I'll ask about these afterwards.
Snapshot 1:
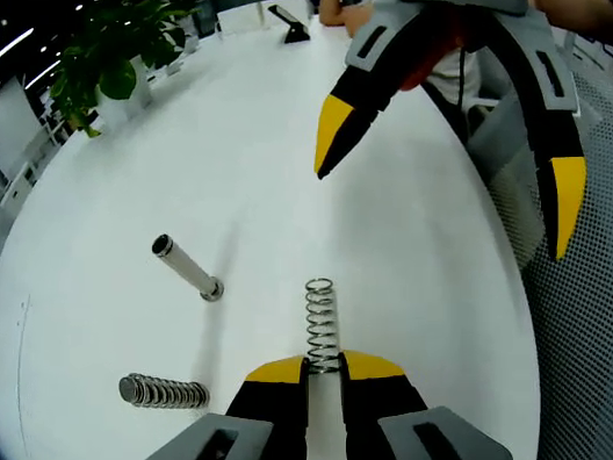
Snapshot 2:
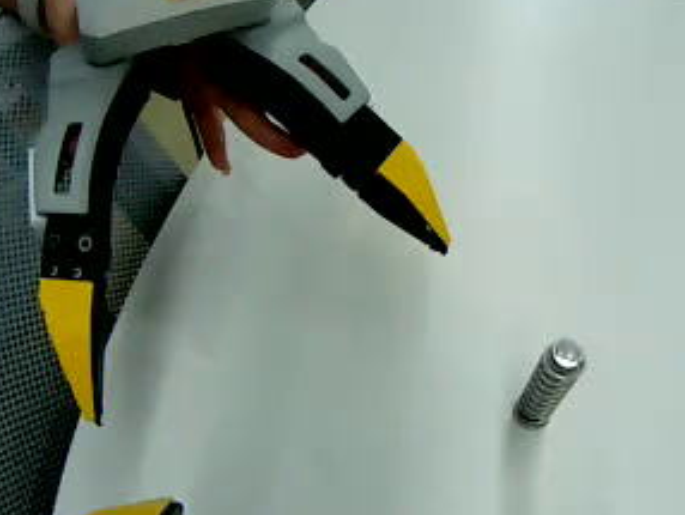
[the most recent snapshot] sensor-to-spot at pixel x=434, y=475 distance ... 0.195 metres.
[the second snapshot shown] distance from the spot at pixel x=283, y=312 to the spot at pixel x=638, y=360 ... 0.179 metres.
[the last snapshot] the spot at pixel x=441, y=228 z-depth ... 0.217 metres.
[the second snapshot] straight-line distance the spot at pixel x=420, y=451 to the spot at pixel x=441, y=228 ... 0.097 metres.
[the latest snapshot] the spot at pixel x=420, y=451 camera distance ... 0.203 metres.
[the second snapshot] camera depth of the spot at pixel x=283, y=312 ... 0.253 metres.
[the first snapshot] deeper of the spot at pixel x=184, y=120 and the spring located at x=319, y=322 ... The spot at pixel x=184, y=120.
